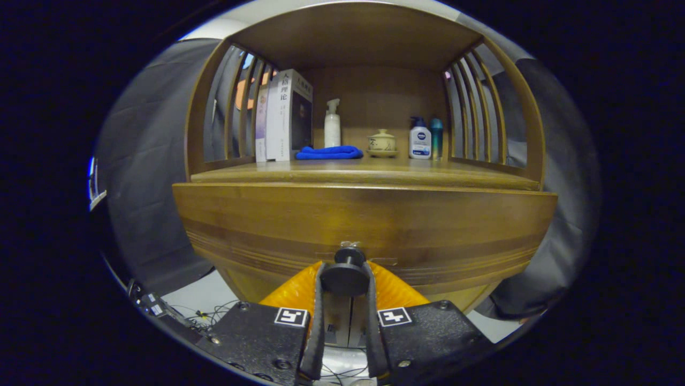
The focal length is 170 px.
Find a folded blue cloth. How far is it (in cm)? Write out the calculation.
Location: (329, 153)
Edge pixels: (296, 153), (361, 152)
Size in pixels = sqrt((361 - 296)^2 + (153 - 152)^2) = 65 px
Real size ≈ 14.7 cm
Distance from the camera = focal length * real size / size in pixels = 170 * 14.7 / 65 = 38.4 cm
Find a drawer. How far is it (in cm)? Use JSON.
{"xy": [369, 252], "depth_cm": 15.4}
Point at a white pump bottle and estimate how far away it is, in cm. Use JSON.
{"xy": [332, 124], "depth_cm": 43.6}
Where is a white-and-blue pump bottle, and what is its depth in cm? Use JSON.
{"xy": [420, 138], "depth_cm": 42.5}
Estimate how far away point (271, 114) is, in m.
0.339
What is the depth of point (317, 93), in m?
0.453
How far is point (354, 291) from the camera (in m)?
0.107
